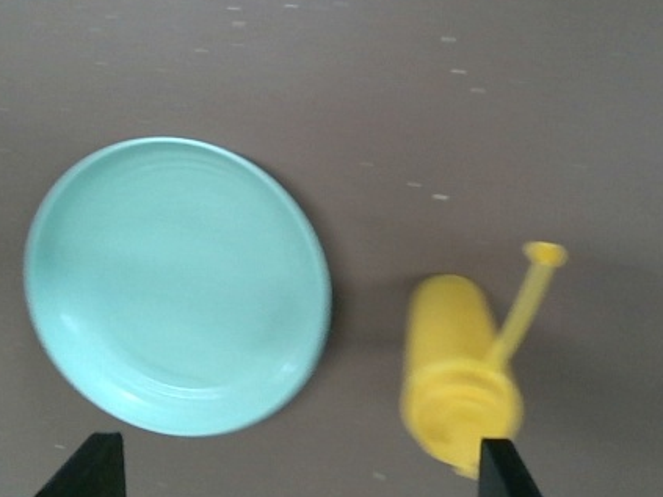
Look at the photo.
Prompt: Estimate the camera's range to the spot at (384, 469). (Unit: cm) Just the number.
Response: 42.9

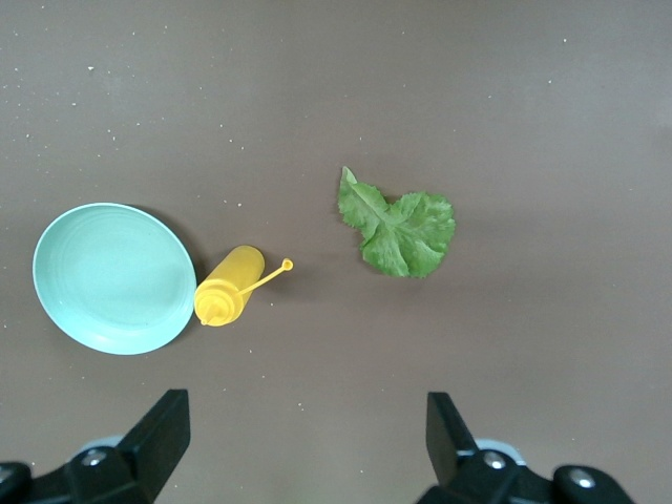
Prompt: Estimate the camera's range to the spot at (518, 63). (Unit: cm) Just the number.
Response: 47.1

